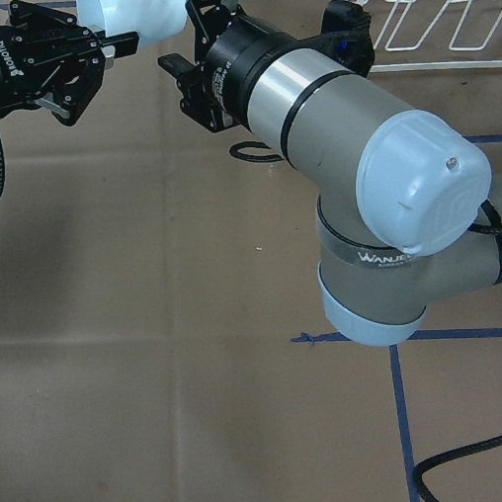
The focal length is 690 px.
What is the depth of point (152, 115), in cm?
90.7
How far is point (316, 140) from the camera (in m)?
0.43
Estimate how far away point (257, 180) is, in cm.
86.3
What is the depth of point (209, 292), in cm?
80.7
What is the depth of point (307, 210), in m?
0.84
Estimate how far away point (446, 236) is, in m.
0.41
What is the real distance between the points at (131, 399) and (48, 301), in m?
0.15
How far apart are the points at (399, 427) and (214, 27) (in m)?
0.48
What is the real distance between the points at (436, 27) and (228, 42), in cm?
53.1
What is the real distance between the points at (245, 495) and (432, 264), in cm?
38.5
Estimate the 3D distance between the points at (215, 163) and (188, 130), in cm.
6.0
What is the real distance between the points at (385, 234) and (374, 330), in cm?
12.0
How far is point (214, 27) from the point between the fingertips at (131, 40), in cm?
9.0
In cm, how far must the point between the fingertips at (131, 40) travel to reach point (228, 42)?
12.2
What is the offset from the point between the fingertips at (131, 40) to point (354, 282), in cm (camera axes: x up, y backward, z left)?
-18.8, 13.5, -15.5
